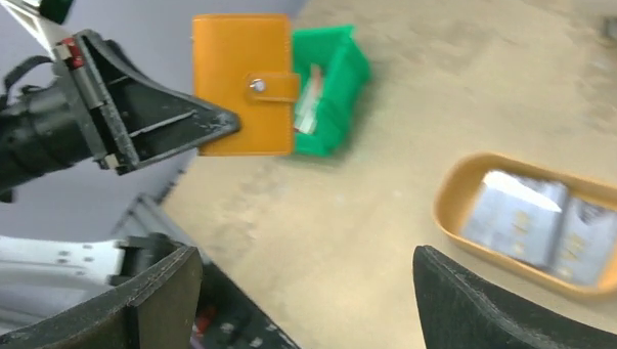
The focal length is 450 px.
When the point at (613,197) and the point at (239,63) are compared by distance to the camera, the closer is the point at (239,63).
The range from the camera to the point at (224,95) is 33.8 cm.
The range from the camera to the point at (132,96) is 32.4 cm.
The point at (586,166) is at a depth of 45.0 cm.
The point at (421,343) lies at roughly 45.6 cm from the camera.
Along the camera's viewing axis, the point at (440,66) is 61.4 cm out.
From the point at (239,63) to the point at (421,343) it is 33.2 cm.
